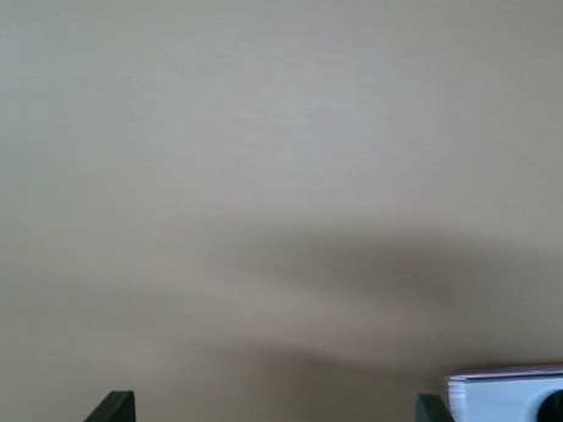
point-to-point distance the surface at 256,385–the surface at 270,406 (inches) = 0.6
the surface at 422,42 depth from viewpoint (inches) = 9.3
the surface at 265,333 observed depth (inches) = 10.3
the surface at 256,385 depth (from camera) (inches) = 10.4
